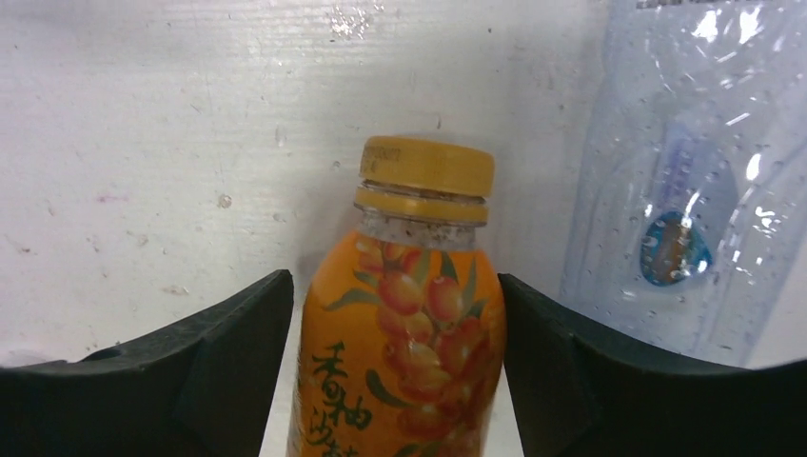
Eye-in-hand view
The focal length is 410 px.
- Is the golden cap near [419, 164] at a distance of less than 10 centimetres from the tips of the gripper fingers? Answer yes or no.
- Yes.
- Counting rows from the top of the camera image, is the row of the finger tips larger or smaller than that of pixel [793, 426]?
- Smaller.
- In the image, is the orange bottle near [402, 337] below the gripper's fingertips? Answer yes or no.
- Yes.
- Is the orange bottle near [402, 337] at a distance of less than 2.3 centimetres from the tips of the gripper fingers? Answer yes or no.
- No.
